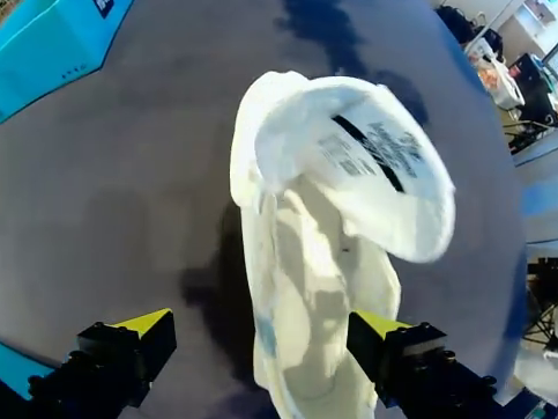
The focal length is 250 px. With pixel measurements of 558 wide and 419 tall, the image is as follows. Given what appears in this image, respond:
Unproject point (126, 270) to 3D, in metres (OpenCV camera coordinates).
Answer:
(-0.144, 0.057, 0.194)

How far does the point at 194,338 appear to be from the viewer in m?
0.19

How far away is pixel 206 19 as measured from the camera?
261 millimetres

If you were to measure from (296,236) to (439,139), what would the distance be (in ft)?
0.74

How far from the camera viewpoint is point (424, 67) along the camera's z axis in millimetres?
274

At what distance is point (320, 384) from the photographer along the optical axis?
0.17 m

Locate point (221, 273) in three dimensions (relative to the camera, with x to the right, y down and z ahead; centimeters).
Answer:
(-5.0, 5.5, 20.2)

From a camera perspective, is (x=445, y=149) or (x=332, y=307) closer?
(x=332, y=307)

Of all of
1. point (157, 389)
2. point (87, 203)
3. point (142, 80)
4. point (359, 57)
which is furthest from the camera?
point (359, 57)

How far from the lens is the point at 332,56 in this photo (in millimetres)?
258

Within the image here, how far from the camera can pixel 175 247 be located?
0.666 feet

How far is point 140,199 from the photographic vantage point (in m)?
0.21

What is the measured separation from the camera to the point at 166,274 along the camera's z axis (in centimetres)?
19.8

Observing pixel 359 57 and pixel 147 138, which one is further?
pixel 359 57

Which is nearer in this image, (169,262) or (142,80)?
(169,262)

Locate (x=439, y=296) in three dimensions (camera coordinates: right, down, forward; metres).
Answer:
(0.178, 0.092, 0.214)

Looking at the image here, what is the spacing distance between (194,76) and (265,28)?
12.2 cm

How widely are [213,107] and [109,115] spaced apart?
13.2 centimetres

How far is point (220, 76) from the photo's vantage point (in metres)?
0.24

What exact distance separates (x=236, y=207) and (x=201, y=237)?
0.04 m

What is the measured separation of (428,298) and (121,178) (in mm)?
342

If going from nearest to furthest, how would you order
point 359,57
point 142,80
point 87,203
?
1. point 87,203
2. point 142,80
3. point 359,57

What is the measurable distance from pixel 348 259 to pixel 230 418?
0.20 meters
